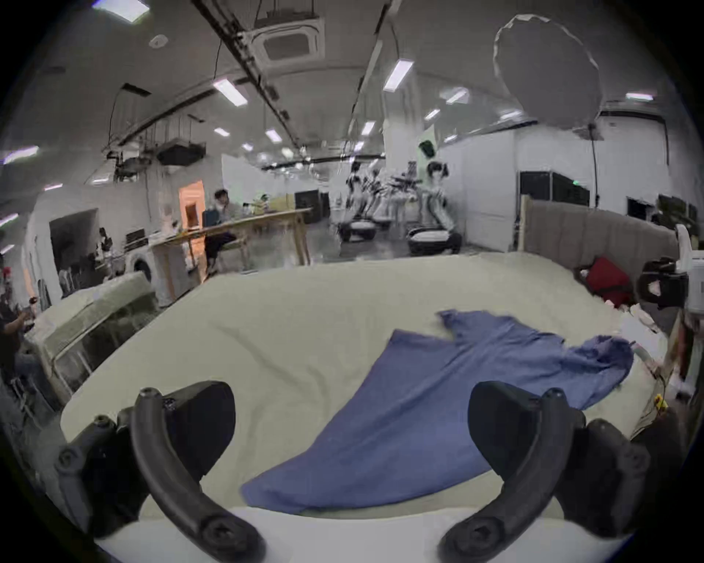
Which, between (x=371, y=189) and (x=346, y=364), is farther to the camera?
(x=371, y=189)

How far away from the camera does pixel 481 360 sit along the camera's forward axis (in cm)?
36.9

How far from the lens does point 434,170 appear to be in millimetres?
2104

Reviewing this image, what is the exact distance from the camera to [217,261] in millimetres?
2615

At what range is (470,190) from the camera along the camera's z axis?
276.4 centimetres

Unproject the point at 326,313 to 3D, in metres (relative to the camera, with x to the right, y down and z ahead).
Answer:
(-0.081, 0.098, 0.638)

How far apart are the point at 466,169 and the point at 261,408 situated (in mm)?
3714

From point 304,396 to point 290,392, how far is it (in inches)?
1.25

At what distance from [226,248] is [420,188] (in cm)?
265.9

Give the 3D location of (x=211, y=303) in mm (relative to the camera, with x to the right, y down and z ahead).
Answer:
(-620, 92, 783)

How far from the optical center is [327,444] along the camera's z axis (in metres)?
0.247

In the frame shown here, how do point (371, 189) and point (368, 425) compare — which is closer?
point (368, 425)

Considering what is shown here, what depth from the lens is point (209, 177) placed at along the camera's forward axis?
16.941 feet

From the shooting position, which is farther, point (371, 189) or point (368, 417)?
point (371, 189)

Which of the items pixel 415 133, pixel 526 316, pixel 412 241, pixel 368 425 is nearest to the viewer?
pixel 368 425

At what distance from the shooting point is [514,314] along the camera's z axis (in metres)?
0.513

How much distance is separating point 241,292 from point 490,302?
1.006m

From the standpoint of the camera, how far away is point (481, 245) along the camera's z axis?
9.228 ft

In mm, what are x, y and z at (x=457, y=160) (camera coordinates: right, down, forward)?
(1762, -2050, 2840)

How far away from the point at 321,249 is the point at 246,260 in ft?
4.681

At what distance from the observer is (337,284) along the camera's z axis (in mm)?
861

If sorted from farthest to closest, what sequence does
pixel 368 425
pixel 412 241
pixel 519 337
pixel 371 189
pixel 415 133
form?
pixel 415 133 > pixel 371 189 > pixel 412 241 > pixel 519 337 > pixel 368 425

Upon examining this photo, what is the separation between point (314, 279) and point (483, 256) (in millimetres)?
990
